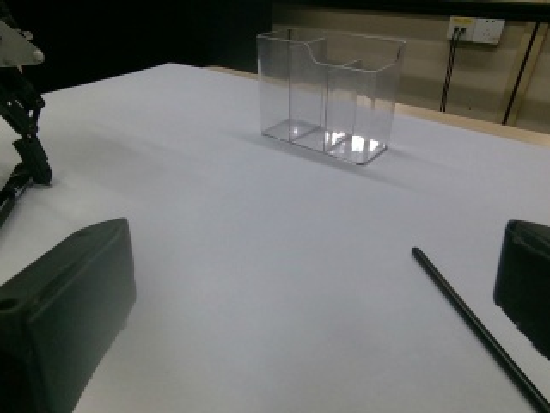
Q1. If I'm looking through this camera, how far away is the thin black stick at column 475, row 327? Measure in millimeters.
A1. 188 mm

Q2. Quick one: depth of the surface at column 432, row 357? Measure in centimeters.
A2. 17.7 cm

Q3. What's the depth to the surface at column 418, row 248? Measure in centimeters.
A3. 23.9 cm

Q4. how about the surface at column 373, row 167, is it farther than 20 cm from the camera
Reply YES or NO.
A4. YES

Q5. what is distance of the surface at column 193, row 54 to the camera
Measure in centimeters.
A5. 114.3 cm

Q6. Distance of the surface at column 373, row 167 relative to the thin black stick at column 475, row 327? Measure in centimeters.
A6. 17.9 cm

